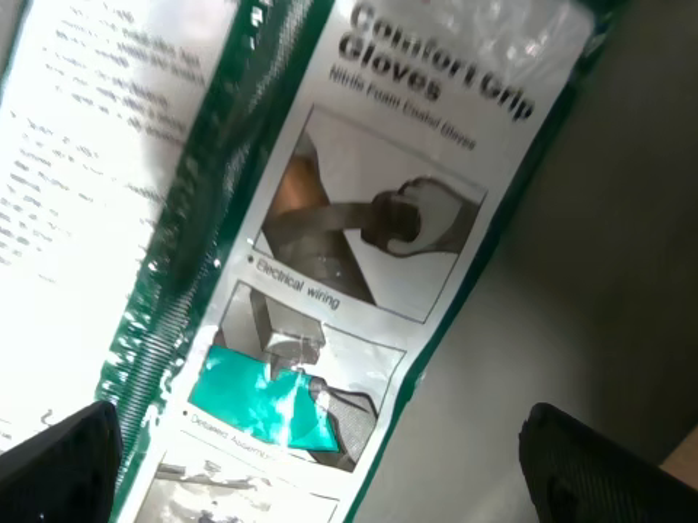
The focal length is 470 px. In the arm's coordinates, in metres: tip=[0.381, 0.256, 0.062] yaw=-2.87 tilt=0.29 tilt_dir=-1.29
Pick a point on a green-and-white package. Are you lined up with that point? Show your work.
Green-and-white package: pixel (367, 111)
Spot straight below the gripper: (314, 366)
Error right in the image ≈ 0.012 m
Error up in the image ≈ 0.067 m
Image right, in the arm's axes = (cos(yaw), sin(yaw)) = (cos(-2.87), sin(-2.87)) = (-0.963, -0.268)
Image up, in the arm's axes = (-sin(yaw), cos(yaw)) = (0.268, -0.963)
Move = error right · image right + error up · image up = 0.012 · (-0.963, -0.268) + 0.067 · (0.268, -0.963) = (0.006, -0.068) m
Goal = tip + move = (0.381, 0.256) + (0.006, -0.068) = (0.387, 0.188) m
Distance to move = √(0.006² + (-0.068)²) = 0.068 m
Lined up (within 0.02 m)? 0.068 ≥ 0.02, so no
